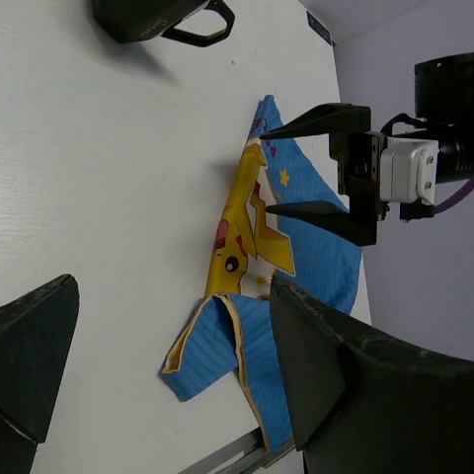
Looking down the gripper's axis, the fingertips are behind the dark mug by 29.3 centimetres.
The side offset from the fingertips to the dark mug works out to 4.7 centimetres to the left.
